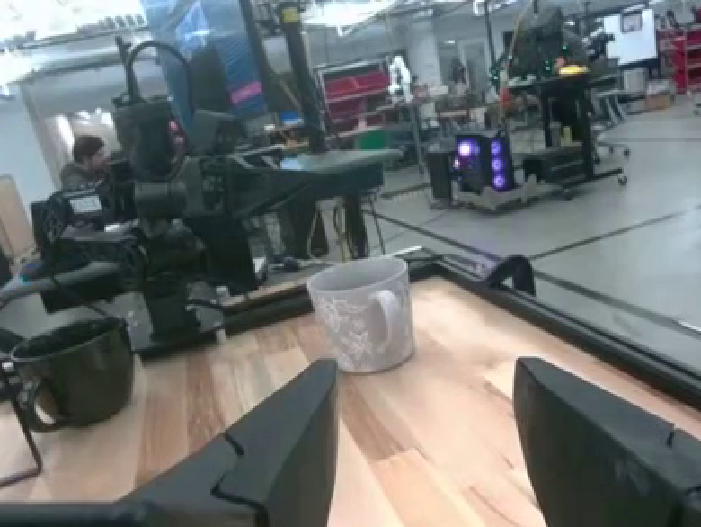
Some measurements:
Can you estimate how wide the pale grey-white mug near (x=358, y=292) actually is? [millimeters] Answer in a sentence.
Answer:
The pale grey-white mug near (x=358, y=292) measures 88 millimeters across.
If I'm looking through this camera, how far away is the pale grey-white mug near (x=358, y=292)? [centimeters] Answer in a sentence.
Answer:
From the lens, the pale grey-white mug near (x=358, y=292) is about 54.2 centimeters away.
